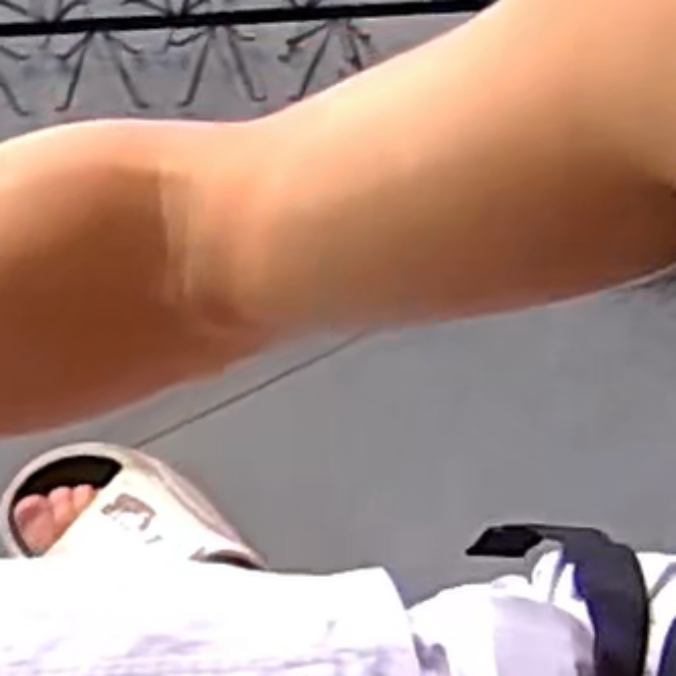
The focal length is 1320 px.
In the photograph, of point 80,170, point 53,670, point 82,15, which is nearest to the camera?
point 80,170

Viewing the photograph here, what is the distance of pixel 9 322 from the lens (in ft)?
1.272

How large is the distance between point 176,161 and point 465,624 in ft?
0.851

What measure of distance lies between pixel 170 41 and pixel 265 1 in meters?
0.092

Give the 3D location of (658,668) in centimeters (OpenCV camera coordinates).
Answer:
(11.5, 11.9, 51.0)

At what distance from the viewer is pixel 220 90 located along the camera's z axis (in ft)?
3.312

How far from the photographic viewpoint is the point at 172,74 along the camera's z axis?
0.992m

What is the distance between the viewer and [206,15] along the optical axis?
92.0 centimetres

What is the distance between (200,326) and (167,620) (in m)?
0.145

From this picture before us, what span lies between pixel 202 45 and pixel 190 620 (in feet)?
1.930

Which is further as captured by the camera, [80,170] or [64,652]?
[64,652]

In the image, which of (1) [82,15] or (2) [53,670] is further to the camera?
(1) [82,15]

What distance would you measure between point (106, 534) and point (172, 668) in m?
0.340

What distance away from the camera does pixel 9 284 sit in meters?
0.383

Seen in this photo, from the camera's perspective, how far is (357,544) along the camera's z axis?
87.0 cm

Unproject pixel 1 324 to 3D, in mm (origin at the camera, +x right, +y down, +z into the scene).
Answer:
(-100, -4, 387)

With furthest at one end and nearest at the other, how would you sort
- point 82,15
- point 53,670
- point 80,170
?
point 82,15 → point 53,670 → point 80,170

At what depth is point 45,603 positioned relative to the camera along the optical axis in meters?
0.497

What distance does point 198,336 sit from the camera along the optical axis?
0.402m

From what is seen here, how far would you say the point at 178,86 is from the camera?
0.997m

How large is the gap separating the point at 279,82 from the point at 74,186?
0.654 metres

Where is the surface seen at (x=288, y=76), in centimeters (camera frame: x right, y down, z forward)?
(-3.8, -20.3, 101.6)

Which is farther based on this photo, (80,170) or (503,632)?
(503,632)
